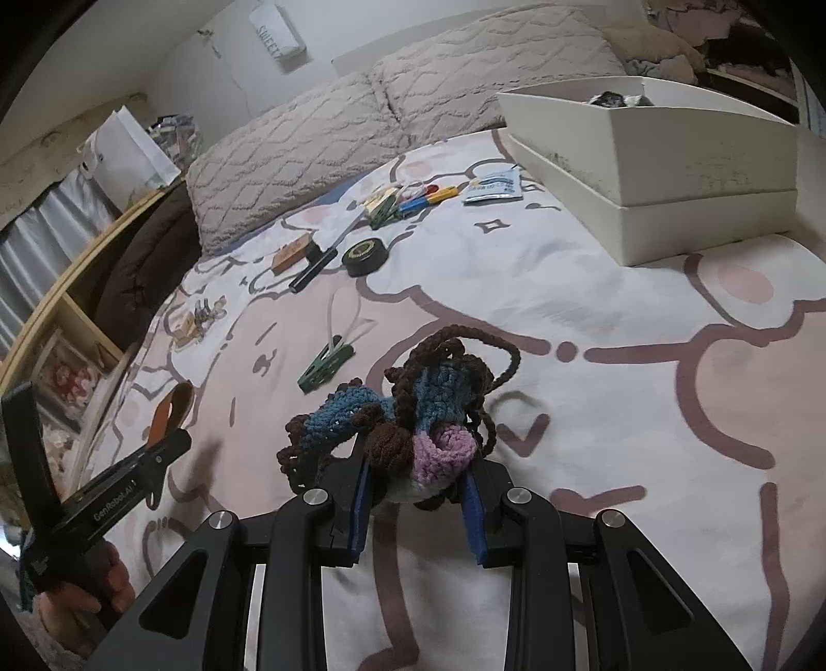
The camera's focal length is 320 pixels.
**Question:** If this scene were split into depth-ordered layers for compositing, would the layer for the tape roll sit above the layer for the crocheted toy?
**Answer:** No

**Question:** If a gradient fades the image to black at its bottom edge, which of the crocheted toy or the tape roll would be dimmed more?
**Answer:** The crocheted toy

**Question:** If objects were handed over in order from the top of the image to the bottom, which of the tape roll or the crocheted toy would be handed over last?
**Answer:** The crocheted toy

